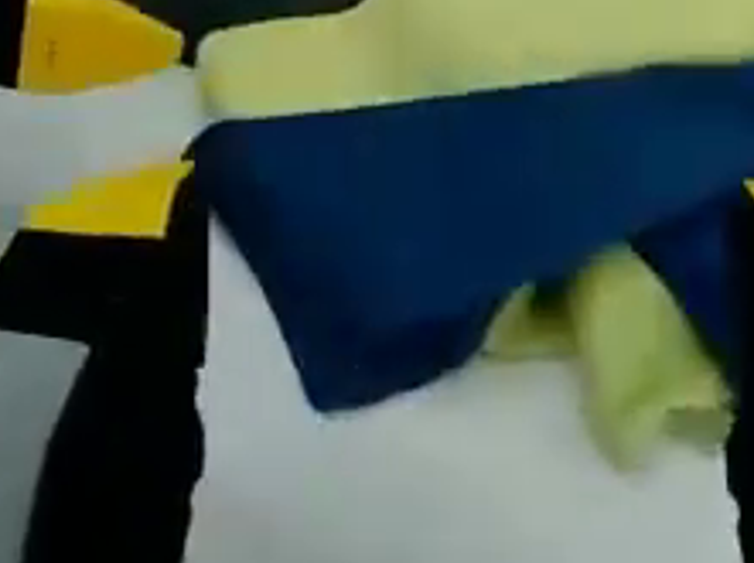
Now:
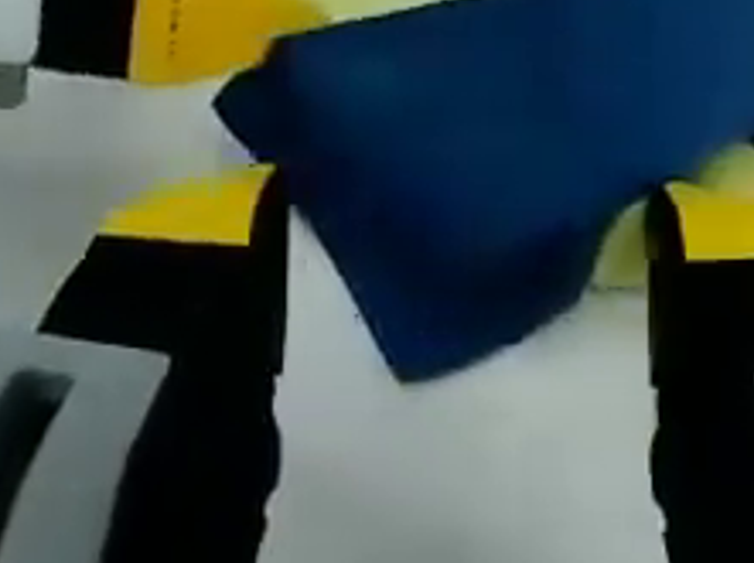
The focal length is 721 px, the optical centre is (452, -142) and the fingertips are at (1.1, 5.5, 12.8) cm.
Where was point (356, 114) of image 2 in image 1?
[292, 195]
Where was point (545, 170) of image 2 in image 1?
[449, 258]
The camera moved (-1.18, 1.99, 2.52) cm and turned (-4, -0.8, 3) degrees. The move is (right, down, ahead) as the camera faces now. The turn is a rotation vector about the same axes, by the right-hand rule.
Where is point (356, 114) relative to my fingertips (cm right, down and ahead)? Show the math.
Match in image 1: (292, 195)
Lens distortion: too large to triangulate
Depth by eye ≈ 13.5 cm
Right of the camera ≈ -1.9 cm
Down from the camera ≈ 5.1 cm
Offset = (right, down, depth) − fingertips = (-1.9, 5.1, 13.5) − (1.1, 5.5, 12.8) = (-3.0, -0.4, 0.7) cm
Would closing now pinch that exact spot? maybe
